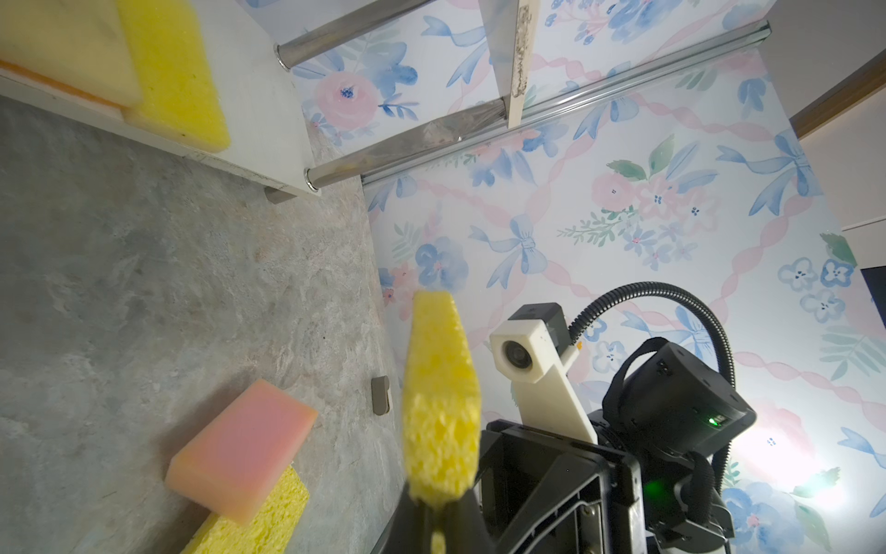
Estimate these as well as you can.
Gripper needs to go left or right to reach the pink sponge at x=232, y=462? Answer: left
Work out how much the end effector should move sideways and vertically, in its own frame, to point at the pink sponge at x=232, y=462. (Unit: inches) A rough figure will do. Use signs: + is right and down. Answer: [-6, 6]
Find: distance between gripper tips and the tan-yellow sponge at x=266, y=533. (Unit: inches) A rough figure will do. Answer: 11
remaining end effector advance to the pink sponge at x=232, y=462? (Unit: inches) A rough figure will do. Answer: 4
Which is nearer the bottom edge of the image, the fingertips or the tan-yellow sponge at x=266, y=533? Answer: the tan-yellow sponge at x=266, y=533
